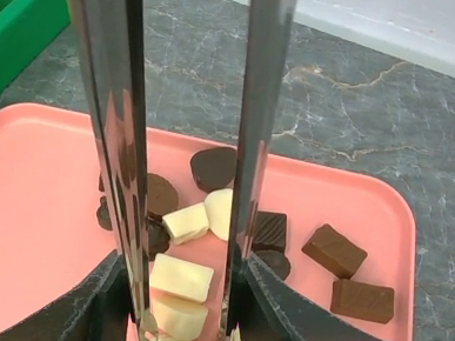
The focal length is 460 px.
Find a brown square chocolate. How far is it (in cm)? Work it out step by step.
Location: (328, 246)
Endpoints: (313, 236), (358, 269)
Span in the image = sqrt((358 - 313)^2 + (269 - 236)^2) = 56 px
Actual span: about 3.3 cm
Depth = focal length * actual span / span in the image = 460 * 3.3 / 56 = 27.1 cm
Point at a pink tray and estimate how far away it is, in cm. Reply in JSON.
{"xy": [12, 236], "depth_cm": 30.1}
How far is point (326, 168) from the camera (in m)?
0.32
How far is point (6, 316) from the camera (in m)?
0.28
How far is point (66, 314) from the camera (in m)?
0.09
